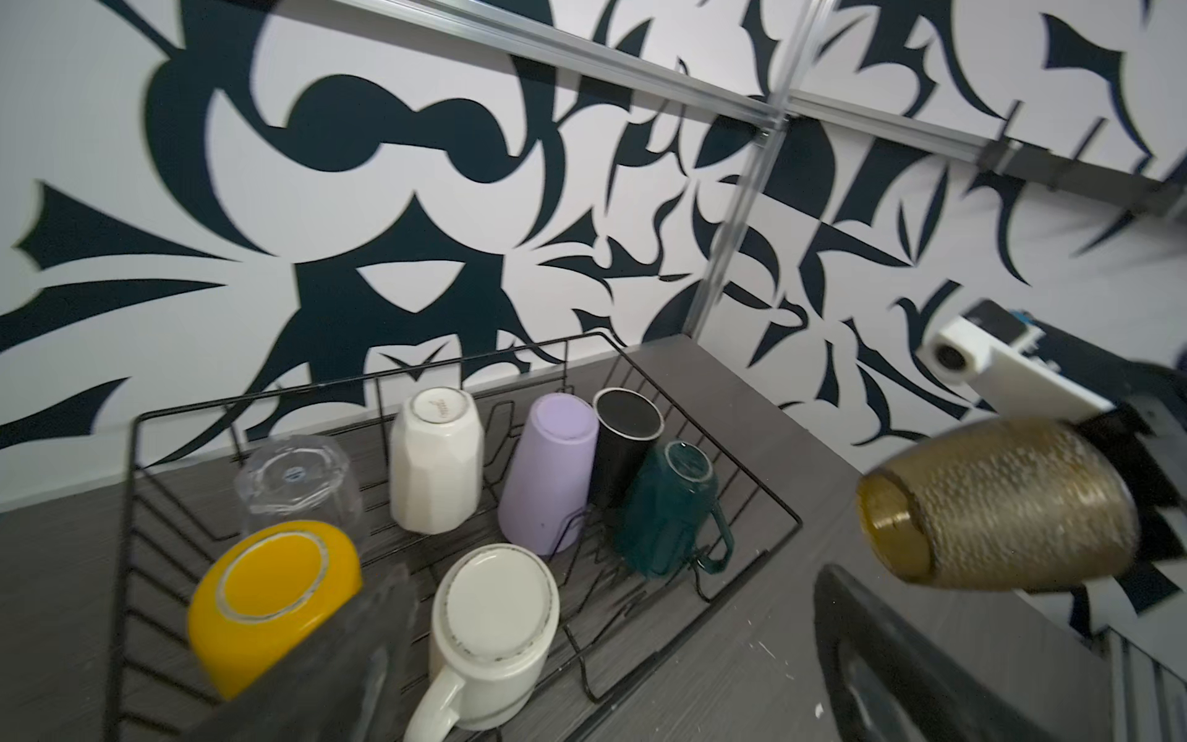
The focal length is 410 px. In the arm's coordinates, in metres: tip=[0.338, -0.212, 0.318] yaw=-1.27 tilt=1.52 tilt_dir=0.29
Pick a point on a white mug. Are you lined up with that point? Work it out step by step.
White mug: at (496, 604)
Spot straight below the gripper: below the picture
Offset right in the picture ≈ -0.028 m
Offset up in the picture ≈ 0.102 m
Picture right, in the arm's axes = (cos(yaw), sin(yaw)) = (cos(-1.27), sin(-1.27)) = (0.296, -0.955)
Picture up, in the arm's axes = (-sin(yaw), cos(yaw)) = (0.955, 0.296)
Move = offset right × picture right + offset up × picture up = -0.028 × (0.296, -0.955) + 0.102 × (0.955, 0.296) = (0.089, 0.057) m
Target = tip + move = (0.338, -0.212) + (0.089, 0.057) = (0.427, -0.155) m
Length of the move = √(0.089² + 0.057²) = 0.106 m
Lined up (within 0.02 m)? 0.106 ≥ 0.02, so no
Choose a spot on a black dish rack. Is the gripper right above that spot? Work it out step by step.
Black dish rack: at (628, 619)
Spot straight below the gripper: below the picture
Offset right in the picture ≈ 0.095 m
Offset up in the picture ≈ 0.171 m
Picture right, in the arm's axes = (cos(yaw), sin(yaw)) = (cos(-1.27), sin(-1.27)) = (0.296, -0.955)
Picture up, in the arm's axes = (-sin(yaw), cos(yaw)) = (0.955, 0.296)
Move = offset right × picture right + offset up × picture up = 0.095 × (0.296, -0.955) + 0.171 × (0.955, 0.296) = (0.191, -0.040) m
Target = tip + move = (0.338, -0.212) + (0.191, -0.040) = (0.529, -0.252) m
Length of the move = √(0.191² + (-0.040)²) = 0.195 m
Lined up (within 0.02 m)? 0.195 ≥ 0.02, so no
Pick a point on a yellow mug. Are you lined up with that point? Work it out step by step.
Yellow mug: at (286, 578)
Spot straight below the gripper: below the picture
Offset right in the picture ≈ -0.146 m
Offset up in the picture ≈ 0.086 m
Picture right, in the arm's axes = (cos(yaw), sin(yaw)) = (cos(-1.27), sin(-1.27)) = (0.296, -0.955)
Picture up, in the arm's axes = (-sin(yaw), cos(yaw)) = (0.955, 0.296)
Move = offset right × picture right + offset up × picture up = -0.146 × (0.296, -0.955) + 0.086 × (0.955, 0.296) = (0.039, 0.165) m
Target = tip + move = (0.338, -0.212) + (0.039, 0.165) = (0.377, -0.047) m
Length of the move = √(0.039² + 0.165²) = 0.170 m
Lined up (within 0.02 m)? 0.170 ≥ 0.02, so no
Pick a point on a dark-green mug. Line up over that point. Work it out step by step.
Dark-green mug: at (674, 488)
Spot straight below the gripper: below the picture
Offset right in the picture ≈ 0.101 m
Offset up in the picture ≈ 0.203 m
Picture right, in the arm's axes = (cos(yaw), sin(yaw)) = (cos(-1.27), sin(-1.27)) = (0.296, -0.955)
Picture up, in the arm's axes = (-sin(yaw), cos(yaw)) = (0.955, 0.296)
Move = offset right × picture right + offset up × picture up = 0.101 × (0.296, -0.955) + 0.203 × (0.955, 0.296) = (0.224, -0.036) m
Target = tip + move = (0.338, -0.212) + (0.224, -0.036) = (0.562, -0.248) m
Length of the move = √(0.224² + (-0.036)²) = 0.227 m
Lined up before moving (within 0.02 m)? 0.227 ≥ 0.02, so no
